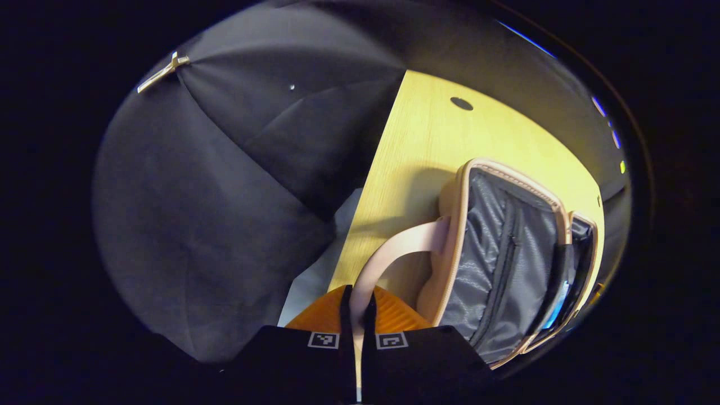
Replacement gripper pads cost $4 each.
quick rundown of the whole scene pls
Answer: A gripper with orange pads is at the bottom, by the curved handle of a pinkish-beige case with a dark, shiny lining. The case is on a light wood-look surface, and dark fabric fills most of the left side. The outer edges of the image are black.
Please report the distance between the lens and point (317, 80). Tell me briefly.
Answer: Roughly 31.9 centimeters.
Which one is more distant from the lens: the suitcase at pixel (505, 264) or the yellow wooden bench at pixel (428, 140)? Tell me briefly.
Answer: The yellow wooden bench.
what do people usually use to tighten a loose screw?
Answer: A screwdriver
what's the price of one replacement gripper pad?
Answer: $4
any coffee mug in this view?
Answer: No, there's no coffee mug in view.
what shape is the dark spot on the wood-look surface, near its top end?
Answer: Oval
